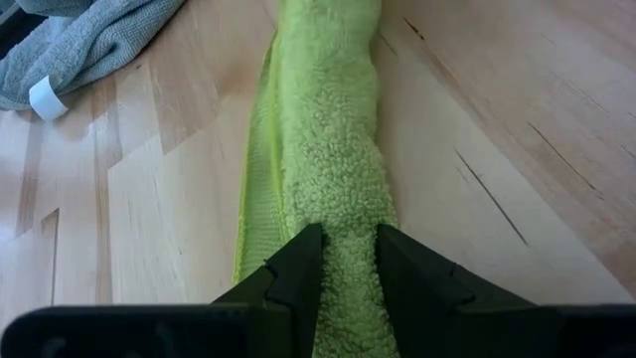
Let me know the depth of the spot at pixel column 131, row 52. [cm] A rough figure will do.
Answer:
roughly 19 cm
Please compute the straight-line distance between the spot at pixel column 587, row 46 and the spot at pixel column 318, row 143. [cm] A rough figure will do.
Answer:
roughly 8 cm
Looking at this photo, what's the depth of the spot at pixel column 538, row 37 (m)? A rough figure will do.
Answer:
roughly 0.10 m
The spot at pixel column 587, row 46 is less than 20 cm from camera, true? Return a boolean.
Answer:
true
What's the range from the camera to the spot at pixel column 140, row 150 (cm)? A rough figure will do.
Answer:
roughly 16 cm
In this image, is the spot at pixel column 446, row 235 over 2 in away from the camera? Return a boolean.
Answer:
true
